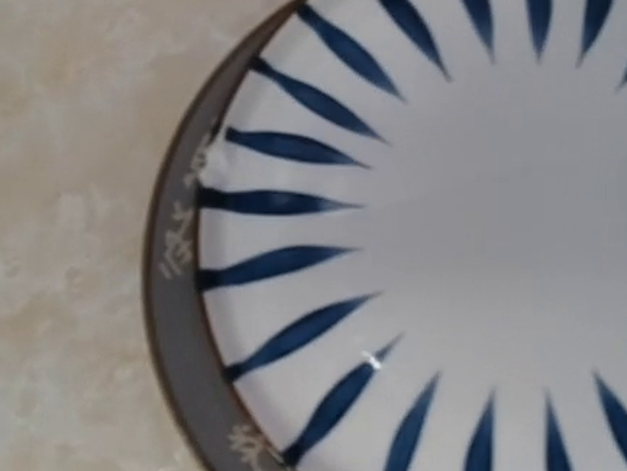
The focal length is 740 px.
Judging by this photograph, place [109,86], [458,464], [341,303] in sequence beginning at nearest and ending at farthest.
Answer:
[458,464] < [341,303] < [109,86]

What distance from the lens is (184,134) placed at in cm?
24.4

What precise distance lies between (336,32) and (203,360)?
116 millimetres

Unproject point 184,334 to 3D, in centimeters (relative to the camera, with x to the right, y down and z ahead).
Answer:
(-4.0, 3.1, 22.8)

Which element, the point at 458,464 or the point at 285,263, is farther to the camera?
the point at 285,263

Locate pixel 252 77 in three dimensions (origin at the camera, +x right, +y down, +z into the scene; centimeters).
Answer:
(-2.0, -5.2, 24.2)

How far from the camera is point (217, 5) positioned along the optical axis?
28.5 cm

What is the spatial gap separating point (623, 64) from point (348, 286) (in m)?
0.112

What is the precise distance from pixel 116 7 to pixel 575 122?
18.9cm

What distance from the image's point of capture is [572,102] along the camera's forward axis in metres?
0.225

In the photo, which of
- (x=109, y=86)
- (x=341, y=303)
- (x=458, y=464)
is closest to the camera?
(x=458, y=464)

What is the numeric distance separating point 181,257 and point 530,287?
0.110 metres

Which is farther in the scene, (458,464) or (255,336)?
(255,336)

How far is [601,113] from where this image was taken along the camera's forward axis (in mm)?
221

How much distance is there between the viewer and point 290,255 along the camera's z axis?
0.763ft

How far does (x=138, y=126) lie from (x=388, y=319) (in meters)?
0.124

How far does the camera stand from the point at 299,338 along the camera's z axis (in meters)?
0.224

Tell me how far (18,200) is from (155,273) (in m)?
0.083

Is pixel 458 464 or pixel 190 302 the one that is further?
pixel 190 302

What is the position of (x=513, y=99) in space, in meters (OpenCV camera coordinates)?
(0.064, -0.044, 0.230)

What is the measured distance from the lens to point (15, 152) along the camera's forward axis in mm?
285

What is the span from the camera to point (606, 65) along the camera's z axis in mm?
222

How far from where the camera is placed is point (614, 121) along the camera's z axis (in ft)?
0.720
